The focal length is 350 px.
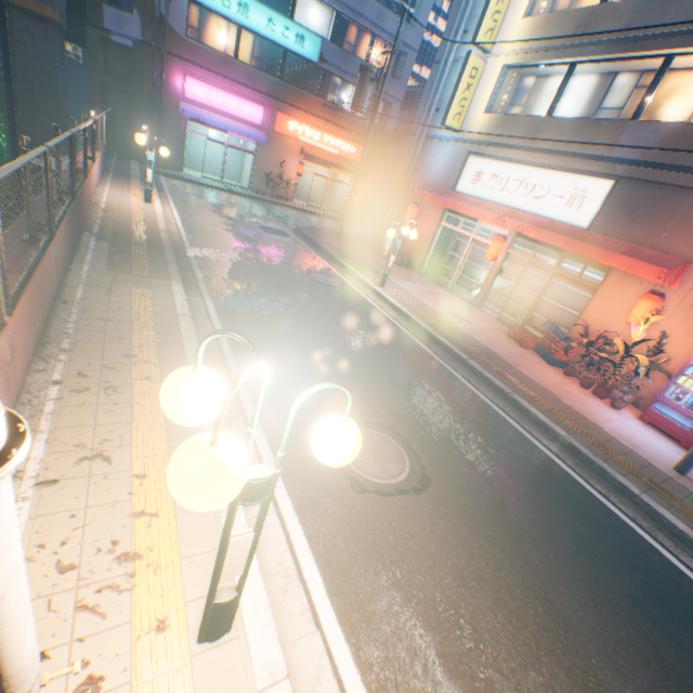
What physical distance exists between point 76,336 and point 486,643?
614cm

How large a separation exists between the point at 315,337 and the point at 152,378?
3.70 metres

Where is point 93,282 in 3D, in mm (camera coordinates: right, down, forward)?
(-4683, -1193, 6418)

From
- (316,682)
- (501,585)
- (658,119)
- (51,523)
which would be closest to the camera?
(316,682)

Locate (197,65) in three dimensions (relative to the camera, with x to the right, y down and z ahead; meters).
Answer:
(-8.35, -15.75, 19.42)

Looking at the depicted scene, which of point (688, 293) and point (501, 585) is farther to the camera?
point (688, 293)

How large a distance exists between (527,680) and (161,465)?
393 cm

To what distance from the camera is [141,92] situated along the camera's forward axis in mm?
19062

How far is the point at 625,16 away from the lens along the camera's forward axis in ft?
32.5

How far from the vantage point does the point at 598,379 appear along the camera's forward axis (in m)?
10.1

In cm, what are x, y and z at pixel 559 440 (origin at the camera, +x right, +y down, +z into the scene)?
(419, 184, 682)

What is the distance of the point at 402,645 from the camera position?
2988 millimetres

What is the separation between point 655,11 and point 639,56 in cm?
97

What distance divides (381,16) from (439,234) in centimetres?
1716

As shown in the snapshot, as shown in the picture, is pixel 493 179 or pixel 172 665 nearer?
pixel 172 665

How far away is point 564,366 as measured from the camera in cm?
1005

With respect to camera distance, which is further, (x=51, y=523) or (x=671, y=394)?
(x=671, y=394)

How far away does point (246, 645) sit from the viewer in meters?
2.50

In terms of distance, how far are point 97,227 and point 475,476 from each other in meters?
10.4

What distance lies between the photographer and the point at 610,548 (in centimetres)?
479

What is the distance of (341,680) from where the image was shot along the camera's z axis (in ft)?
8.73

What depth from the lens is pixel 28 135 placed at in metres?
14.9

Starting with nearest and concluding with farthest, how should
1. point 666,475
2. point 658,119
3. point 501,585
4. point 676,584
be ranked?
point 501,585, point 676,584, point 666,475, point 658,119
